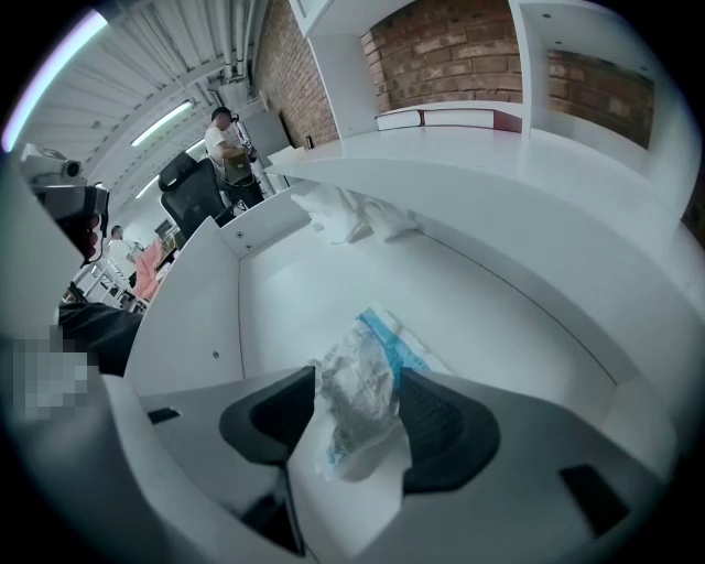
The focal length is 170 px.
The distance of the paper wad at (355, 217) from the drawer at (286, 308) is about 16.5 centimetres.
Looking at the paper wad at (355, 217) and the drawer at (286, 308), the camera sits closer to the drawer.
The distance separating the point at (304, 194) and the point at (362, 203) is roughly 14.7 centimetres.
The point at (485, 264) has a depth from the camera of 15.5 centimetres.
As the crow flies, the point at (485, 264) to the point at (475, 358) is 10.5 centimetres.
